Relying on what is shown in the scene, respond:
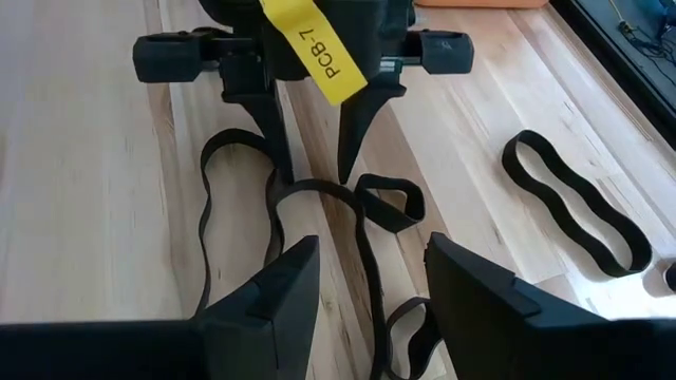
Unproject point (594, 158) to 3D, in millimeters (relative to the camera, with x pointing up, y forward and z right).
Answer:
(31, 336, 247)

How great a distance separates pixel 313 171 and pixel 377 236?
0.066 m

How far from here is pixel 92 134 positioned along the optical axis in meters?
0.223

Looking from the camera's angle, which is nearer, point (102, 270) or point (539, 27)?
point (102, 270)

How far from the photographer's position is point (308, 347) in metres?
0.087

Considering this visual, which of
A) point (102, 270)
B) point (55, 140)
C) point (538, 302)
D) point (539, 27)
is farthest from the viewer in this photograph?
point (539, 27)

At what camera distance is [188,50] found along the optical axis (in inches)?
6.62

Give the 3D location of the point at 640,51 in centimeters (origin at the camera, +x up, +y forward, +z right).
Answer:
(94.0, 230.0, 200.3)

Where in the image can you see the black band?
(318,186)

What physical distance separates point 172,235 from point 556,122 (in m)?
0.364

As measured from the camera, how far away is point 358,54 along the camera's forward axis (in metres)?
0.135

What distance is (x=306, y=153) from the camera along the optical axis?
257 mm

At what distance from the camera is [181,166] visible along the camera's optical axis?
228 millimetres

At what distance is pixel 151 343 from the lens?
0.113 ft

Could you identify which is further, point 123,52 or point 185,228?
point 123,52

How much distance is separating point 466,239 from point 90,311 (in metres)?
0.238

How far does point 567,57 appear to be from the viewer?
0.416 meters
